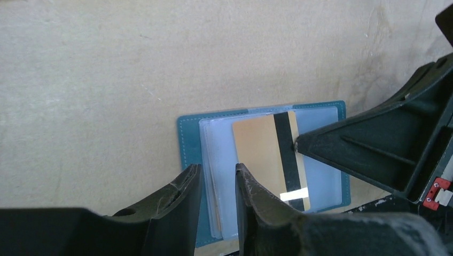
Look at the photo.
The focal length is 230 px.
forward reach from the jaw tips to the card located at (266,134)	47 millimeters.
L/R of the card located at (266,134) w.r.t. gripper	Right.
